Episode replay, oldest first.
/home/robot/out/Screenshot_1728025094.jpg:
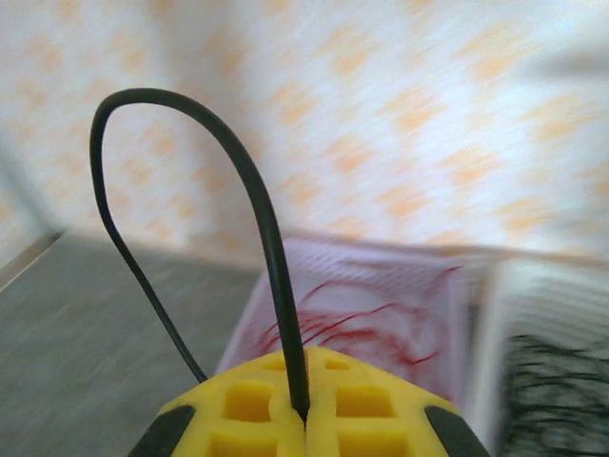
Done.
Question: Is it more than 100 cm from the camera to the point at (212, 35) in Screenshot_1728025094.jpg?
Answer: nope

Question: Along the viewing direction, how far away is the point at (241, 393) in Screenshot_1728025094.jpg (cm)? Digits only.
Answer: 7.0

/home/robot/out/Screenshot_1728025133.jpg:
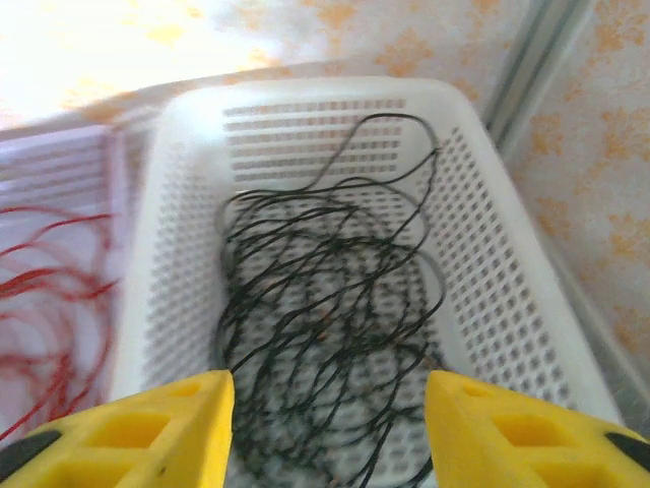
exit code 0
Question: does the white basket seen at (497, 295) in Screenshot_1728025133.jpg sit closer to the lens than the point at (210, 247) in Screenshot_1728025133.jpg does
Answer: yep

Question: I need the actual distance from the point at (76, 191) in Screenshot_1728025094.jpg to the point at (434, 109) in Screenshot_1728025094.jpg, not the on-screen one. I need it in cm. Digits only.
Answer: 64.9

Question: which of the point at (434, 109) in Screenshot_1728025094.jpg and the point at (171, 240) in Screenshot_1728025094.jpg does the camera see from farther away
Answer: point at (171, 240) in Screenshot_1728025094.jpg

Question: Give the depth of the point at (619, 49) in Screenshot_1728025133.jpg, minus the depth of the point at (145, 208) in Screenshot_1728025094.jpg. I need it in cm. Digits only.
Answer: -32.7

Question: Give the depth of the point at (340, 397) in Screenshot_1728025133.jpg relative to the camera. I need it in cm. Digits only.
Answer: 29.2

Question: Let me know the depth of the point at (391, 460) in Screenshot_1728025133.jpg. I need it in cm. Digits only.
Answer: 27.8

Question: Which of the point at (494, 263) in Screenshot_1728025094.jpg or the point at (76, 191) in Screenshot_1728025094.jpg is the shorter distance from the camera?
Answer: point at (494, 263) in Screenshot_1728025094.jpg

